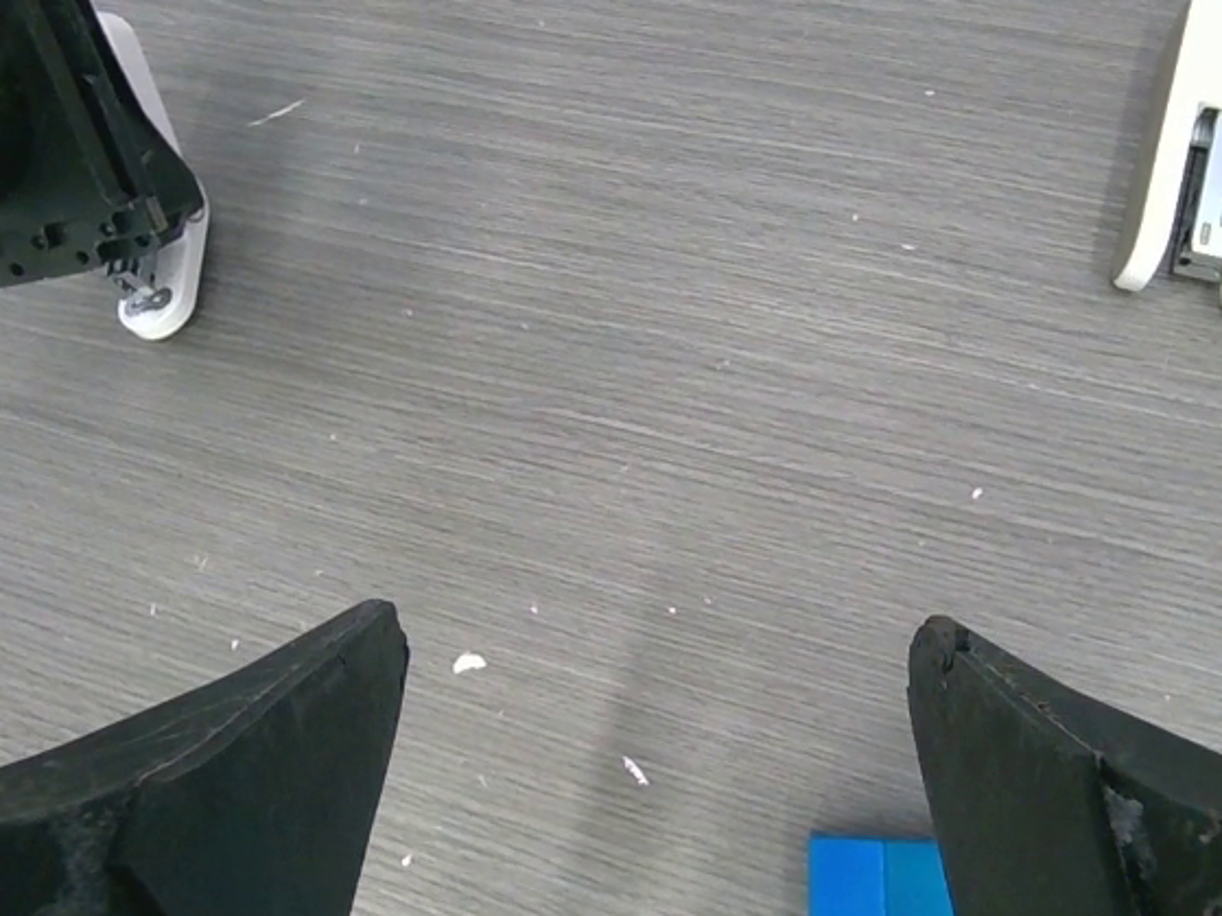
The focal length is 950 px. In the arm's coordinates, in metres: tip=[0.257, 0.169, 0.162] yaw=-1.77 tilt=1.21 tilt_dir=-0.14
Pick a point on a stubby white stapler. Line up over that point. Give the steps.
Stubby white stapler: at (1220, 208)
Where the gripper would land: (735, 736)
Gap right in the picture ≈ 0.155 m
Gap up in the picture ≈ 0.156 m
Picture right, in the arm's axes = (cos(yaw), sin(yaw)) = (cos(-1.77), sin(-1.77)) = (-0.198, -0.980)
Picture up, in the arm's axes = (-sin(yaw), cos(yaw)) = (0.980, -0.198)
Move = gap right × picture right + gap up × picture up = 0.155 × (-0.198, -0.980) + 0.156 × (0.980, -0.198) = (0.122, -0.183) m
Target = tip + move = (0.257, 0.169) + (0.122, -0.183) = (0.379, -0.014) m
Distance to move = √(0.122² + (-0.183)²) = 0.220 m
Lined up already (within 0.02 m)? 0.220 ≥ 0.02, so no
